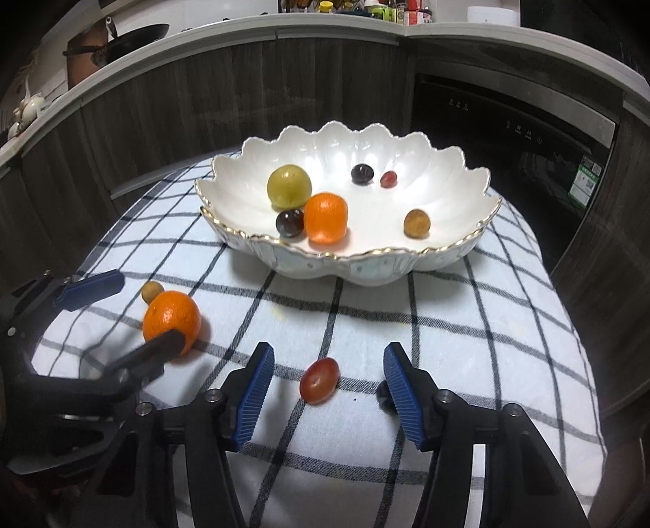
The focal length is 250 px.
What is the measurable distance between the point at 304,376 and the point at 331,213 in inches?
4.88

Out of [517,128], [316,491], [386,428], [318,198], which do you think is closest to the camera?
[316,491]

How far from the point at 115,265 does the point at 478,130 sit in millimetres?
718

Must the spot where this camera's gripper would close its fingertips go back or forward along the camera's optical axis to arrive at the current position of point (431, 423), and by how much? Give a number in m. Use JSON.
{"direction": "back", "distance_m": 0.063}

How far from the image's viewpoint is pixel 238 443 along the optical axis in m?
0.061

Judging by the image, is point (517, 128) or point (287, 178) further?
point (517, 128)

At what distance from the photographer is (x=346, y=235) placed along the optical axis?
0.753ft

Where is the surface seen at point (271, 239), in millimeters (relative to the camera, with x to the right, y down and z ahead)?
(-30, -21, 126)

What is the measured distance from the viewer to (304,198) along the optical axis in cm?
24.9

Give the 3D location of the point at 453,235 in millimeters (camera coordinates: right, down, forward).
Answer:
(109, -39, 198)

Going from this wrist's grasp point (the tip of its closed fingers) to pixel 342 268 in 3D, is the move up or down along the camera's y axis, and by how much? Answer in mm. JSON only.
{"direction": "up", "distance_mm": 43}

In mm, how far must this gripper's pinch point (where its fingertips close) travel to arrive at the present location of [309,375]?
21

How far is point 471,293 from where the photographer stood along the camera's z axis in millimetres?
185

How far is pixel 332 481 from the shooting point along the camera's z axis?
100mm

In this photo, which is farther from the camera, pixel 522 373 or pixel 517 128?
pixel 517 128

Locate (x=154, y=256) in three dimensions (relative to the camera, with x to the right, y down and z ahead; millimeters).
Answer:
(-189, -26, 224)

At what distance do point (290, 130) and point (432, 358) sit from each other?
0.322 m

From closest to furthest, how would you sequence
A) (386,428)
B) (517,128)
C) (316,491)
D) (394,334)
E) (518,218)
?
(316,491)
(386,428)
(394,334)
(518,218)
(517,128)

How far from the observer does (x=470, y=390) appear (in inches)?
5.14

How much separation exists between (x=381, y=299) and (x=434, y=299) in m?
0.043

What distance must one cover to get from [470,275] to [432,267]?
0.207 feet

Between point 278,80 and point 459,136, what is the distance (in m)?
0.497

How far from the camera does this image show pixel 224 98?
496 mm

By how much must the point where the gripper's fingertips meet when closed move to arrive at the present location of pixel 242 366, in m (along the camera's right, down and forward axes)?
(-0.057, 0.020, 0.020)

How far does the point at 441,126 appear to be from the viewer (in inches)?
21.28

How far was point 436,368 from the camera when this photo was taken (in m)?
0.146
